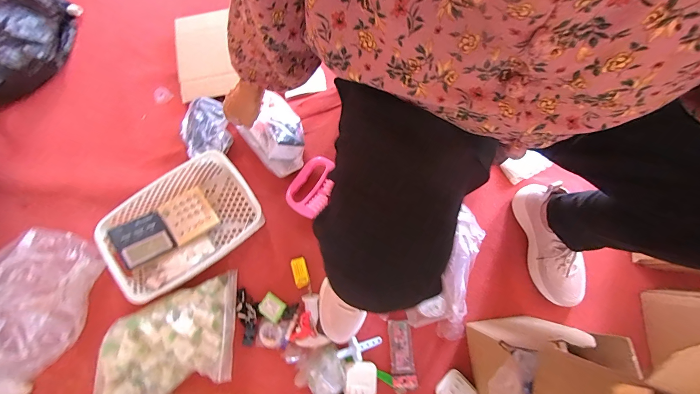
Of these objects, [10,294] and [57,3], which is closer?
[10,294]

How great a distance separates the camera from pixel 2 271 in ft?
1.930

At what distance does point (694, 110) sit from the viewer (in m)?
0.258

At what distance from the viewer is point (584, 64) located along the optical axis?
0.196m

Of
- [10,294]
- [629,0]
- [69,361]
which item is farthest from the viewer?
[69,361]

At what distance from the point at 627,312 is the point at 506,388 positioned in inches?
15.63

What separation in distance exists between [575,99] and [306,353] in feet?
2.005

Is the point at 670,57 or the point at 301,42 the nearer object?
the point at 670,57

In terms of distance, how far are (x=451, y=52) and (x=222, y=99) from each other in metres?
0.644

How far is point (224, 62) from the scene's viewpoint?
74.0cm

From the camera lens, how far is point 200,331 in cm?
55.8

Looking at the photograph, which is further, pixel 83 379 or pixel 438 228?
pixel 83 379

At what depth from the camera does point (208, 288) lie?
2.031 feet

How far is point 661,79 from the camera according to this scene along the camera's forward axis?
0.196m

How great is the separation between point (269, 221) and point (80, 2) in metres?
0.803

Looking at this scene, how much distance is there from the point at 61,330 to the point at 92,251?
176 mm

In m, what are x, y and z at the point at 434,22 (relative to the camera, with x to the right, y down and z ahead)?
(0.057, -0.119, 0.207)

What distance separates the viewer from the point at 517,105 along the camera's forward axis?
244 millimetres

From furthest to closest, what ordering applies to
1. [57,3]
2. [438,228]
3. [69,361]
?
[57,3]
[69,361]
[438,228]

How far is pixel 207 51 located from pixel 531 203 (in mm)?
819

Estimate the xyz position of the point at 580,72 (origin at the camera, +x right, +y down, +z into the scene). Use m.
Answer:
(0.153, -0.082, 0.202)

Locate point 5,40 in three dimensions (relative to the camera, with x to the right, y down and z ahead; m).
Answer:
(-0.748, -0.340, 0.661)

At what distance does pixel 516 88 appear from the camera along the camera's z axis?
22.7cm
